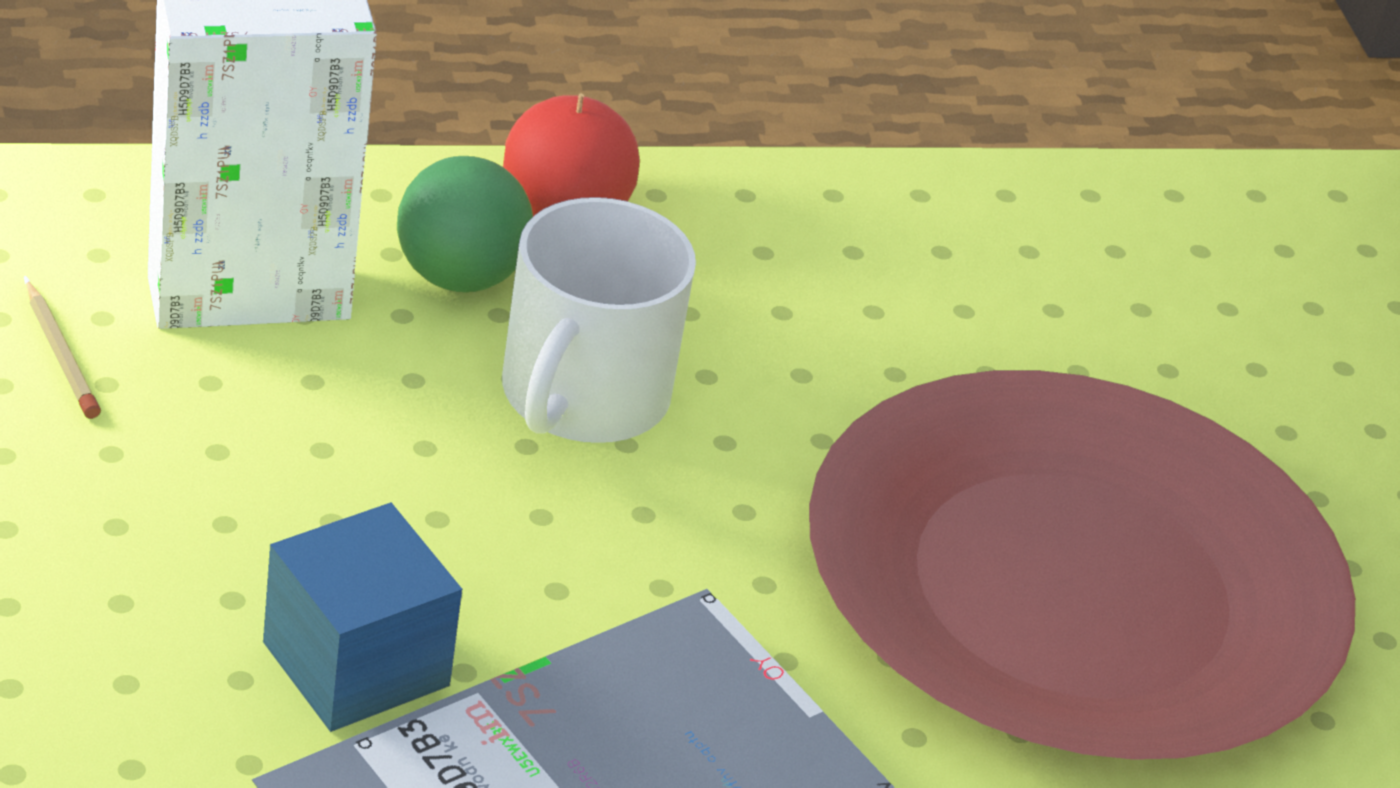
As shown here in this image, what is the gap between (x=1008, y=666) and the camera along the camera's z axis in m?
1.385

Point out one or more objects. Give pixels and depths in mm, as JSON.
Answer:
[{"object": "mug", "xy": [593, 345], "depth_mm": 1426}, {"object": "plate", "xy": [1082, 564], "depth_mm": 1443}]

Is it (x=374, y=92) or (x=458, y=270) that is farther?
(x=374, y=92)

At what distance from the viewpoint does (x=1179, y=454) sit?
1.496 m

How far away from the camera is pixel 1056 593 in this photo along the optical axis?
142.5 centimetres

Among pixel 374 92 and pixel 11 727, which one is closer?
pixel 11 727

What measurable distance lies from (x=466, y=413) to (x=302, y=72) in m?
0.181

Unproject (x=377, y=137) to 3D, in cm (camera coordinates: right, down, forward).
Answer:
(-31.7, -25.2, 306.9)

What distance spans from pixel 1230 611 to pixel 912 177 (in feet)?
1.113

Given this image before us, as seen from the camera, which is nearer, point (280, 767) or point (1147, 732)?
point (280, 767)

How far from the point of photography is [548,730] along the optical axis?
129.8 cm

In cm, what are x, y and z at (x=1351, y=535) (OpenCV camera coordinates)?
(31.2, 6.8, 149.1)

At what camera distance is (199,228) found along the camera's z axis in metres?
1.446

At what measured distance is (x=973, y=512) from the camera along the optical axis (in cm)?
145.9

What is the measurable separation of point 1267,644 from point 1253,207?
1.147 ft

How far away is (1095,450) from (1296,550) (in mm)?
109

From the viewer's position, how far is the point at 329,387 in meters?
1.467

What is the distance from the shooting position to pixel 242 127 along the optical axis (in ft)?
4.639
